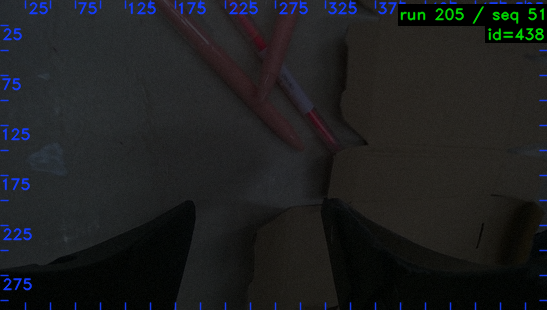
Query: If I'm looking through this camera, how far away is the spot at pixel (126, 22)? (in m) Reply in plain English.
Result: It's roughly 0.141 m from the lens.
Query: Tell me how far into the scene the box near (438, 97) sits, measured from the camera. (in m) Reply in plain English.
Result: I'd estimate 0.233 m.
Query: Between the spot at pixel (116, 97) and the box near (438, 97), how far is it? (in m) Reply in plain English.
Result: approx 0.239 m
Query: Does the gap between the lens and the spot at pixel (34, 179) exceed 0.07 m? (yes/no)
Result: yes
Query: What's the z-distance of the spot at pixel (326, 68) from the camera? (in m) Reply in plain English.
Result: 0.190 m from the camera.
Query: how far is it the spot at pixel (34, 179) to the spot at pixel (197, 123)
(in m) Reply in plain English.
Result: Roughly 0.087 m in a straight line.
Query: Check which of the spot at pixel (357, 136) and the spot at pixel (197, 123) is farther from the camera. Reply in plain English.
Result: I think the spot at pixel (357, 136).
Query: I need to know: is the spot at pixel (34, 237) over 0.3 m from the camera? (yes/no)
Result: no
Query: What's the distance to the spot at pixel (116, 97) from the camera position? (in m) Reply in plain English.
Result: About 0.146 m.
